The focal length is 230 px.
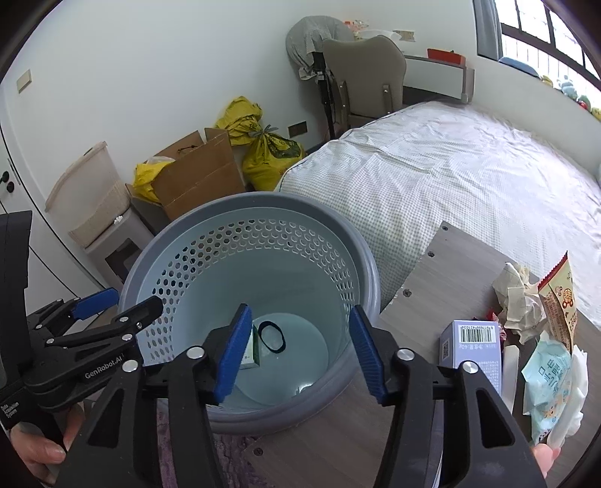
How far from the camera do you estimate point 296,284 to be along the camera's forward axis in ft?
1.179

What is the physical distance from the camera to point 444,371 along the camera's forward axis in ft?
0.227

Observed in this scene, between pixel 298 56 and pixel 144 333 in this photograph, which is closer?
pixel 144 333

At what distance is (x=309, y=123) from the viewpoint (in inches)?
58.86

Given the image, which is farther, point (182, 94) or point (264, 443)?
point (182, 94)

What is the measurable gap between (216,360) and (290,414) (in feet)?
0.260

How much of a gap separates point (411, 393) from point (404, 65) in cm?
116.7

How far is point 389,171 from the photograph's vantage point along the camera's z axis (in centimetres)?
48.1

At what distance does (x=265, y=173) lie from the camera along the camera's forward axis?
1201 mm

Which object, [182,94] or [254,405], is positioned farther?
[182,94]

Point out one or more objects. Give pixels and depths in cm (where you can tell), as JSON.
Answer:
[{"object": "wooden board", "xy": [443, 270], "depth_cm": 19.5}, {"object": "light blue packet", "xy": [552, 394]}, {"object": "orange snack wrapper", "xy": [560, 300]}, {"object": "barcode", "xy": [476, 336], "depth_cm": 12.0}, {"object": "bed", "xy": [432, 180], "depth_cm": 43.8}]

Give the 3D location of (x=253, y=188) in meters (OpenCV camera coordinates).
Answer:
(-0.283, -0.377, 1.331)

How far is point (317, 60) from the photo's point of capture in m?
0.975

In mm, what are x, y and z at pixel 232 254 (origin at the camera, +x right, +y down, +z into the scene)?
(-100, 5, 329)

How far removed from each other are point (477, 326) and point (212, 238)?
1.026ft

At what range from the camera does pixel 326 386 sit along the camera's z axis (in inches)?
5.08

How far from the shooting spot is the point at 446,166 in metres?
0.474

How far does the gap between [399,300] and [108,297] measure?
275 millimetres
